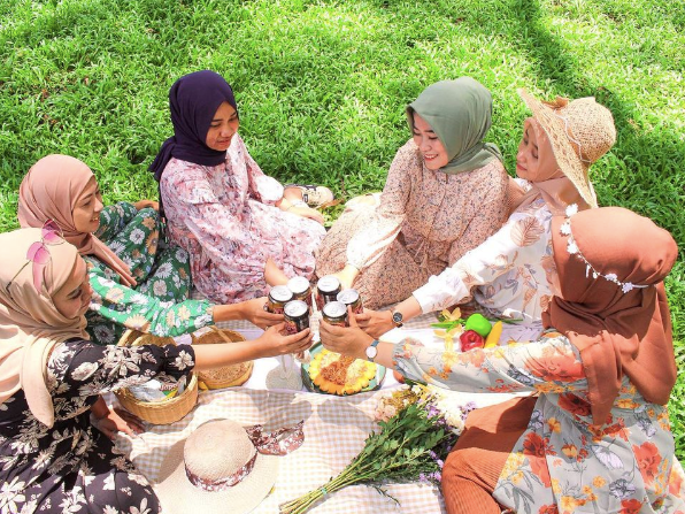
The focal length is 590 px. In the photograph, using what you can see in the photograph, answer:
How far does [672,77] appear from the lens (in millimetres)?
6076

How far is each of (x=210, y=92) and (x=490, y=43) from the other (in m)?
3.87

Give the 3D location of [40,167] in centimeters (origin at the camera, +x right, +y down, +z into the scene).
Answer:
(-174, -52, 335)

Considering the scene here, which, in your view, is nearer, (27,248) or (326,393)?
(27,248)

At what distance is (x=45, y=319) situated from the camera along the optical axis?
2.67 metres

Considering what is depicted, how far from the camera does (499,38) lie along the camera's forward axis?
6.53 metres

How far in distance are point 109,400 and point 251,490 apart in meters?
1.13

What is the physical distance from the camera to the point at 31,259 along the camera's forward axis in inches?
101

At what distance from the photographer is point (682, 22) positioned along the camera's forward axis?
675 cm

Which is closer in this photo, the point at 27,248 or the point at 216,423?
the point at 27,248

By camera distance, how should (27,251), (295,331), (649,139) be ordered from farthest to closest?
(649,139)
(295,331)
(27,251)

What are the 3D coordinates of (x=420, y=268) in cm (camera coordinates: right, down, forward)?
(57, 8, 429)

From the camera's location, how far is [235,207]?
4.22 metres

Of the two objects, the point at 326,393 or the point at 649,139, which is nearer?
the point at 326,393

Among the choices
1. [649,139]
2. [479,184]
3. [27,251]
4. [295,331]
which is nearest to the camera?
[27,251]

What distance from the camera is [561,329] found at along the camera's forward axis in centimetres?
265

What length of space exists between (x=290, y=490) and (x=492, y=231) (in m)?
2.07

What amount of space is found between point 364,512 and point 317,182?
9.76 feet

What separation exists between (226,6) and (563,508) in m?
6.11

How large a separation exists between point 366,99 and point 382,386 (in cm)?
322

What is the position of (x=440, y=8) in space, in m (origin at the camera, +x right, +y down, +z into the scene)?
(1.14, -2.90, 6.85)

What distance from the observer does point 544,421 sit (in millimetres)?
2903

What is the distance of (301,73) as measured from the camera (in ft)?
19.9
